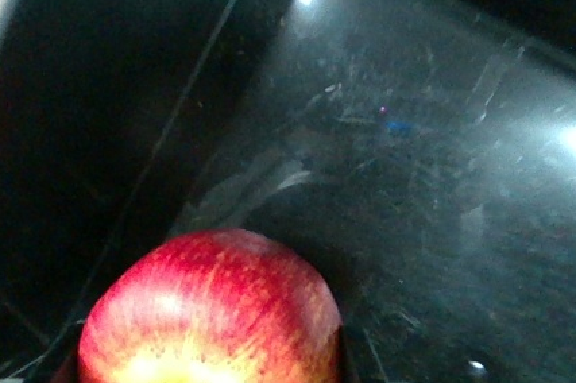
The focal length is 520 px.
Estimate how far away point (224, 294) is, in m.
0.127
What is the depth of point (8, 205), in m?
0.155
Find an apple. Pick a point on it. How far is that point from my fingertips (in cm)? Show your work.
Where the fingertips would meet: pixel (215, 365), depth: about 16.4 cm
Apple: pixel (209, 376), depth: about 12.4 cm
Ahead = object depth - fingertip depth = 12.4 - 16.4 = -4.0 cm
Right of the fingertips: about 0.1 cm
Down from the fingertips: about -1.2 cm
Distance = sqrt(ahead^2 + right^2 + down^2) = sqrt((-4.0)^2 + 0.1^2 + (-1.2)^2) = 4.2 cm
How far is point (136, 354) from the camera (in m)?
0.128
